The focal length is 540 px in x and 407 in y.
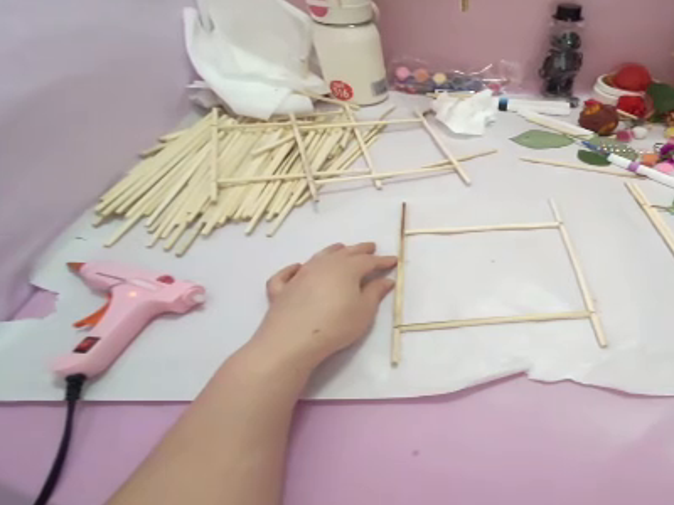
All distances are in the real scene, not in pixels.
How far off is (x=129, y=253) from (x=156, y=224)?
0.153 ft

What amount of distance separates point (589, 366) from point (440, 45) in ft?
2.076

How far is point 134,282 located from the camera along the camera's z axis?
0.487m

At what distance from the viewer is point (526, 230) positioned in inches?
19.07

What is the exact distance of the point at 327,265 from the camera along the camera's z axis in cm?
41.7

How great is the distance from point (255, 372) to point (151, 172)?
38.0 cm

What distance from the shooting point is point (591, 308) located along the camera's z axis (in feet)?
1.271

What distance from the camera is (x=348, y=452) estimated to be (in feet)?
1.184

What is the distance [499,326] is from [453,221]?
0.159 meters

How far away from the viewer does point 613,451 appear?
0.303 metres

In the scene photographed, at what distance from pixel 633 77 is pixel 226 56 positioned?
1.684 feet

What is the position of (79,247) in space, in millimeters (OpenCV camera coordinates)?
(-209, -6, 570)

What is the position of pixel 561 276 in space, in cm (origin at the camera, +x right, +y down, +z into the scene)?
(18.6, 2.8, 42.2)

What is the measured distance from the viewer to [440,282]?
441 mm

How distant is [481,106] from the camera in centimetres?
64.6

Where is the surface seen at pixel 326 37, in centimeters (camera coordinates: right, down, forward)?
(-0.7, -35.1, 69.8)

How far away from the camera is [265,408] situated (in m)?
0.341
